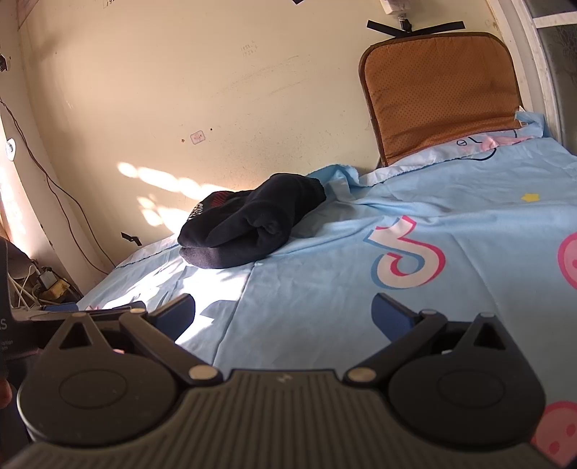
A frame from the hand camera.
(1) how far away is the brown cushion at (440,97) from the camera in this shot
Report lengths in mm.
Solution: 393
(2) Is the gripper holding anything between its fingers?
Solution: No, it's empty.
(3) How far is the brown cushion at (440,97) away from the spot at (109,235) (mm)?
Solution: 933
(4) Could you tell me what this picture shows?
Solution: A black two-fingered gripper faces a surface covered with a light blue printed sheet, with a crumpled dark cloth on it and a brown padded panel leaning against a pale wall.
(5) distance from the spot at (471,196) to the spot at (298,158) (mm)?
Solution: 332
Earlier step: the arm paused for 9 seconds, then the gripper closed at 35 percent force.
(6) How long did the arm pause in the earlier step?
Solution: The arm paused for 9 seconds.
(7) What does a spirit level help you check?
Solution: Whether a surface is level or plumb.
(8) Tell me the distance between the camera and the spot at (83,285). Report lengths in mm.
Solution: 690
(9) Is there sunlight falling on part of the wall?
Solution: Yes, there are bright patches.
